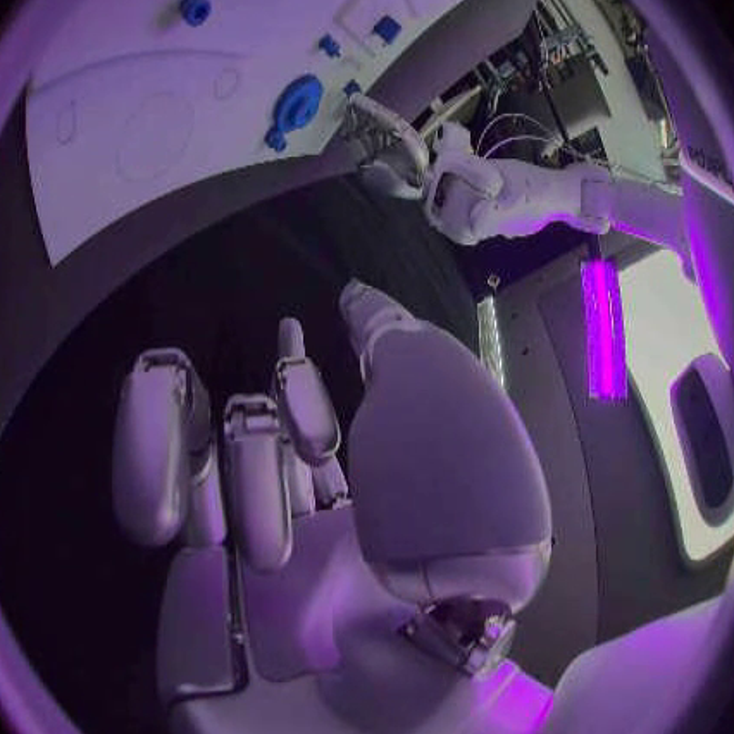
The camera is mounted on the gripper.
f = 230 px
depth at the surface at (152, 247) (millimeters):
180
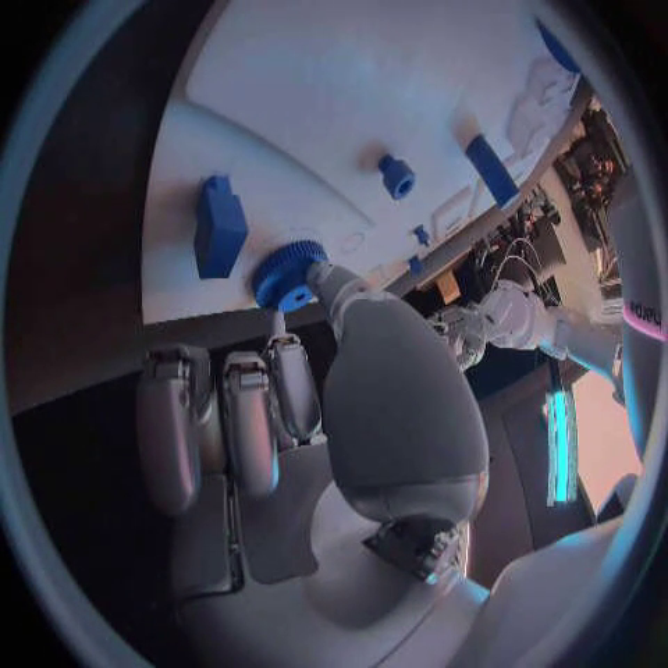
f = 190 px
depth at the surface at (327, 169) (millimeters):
65
